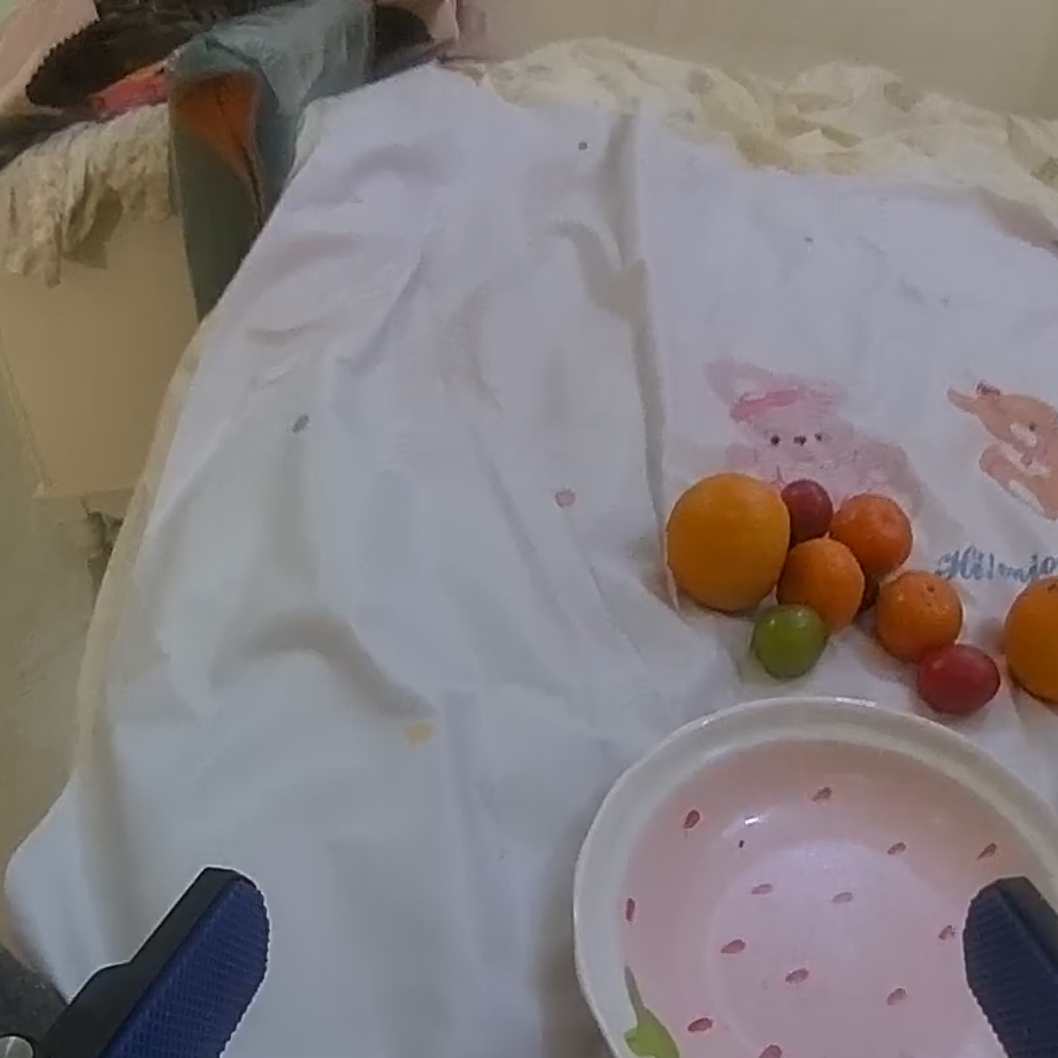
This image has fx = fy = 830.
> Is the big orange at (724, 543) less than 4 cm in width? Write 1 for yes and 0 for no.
0
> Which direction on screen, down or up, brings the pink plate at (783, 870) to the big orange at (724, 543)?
up
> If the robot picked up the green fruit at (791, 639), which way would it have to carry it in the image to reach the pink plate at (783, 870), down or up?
down
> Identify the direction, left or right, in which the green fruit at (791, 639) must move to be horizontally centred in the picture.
left
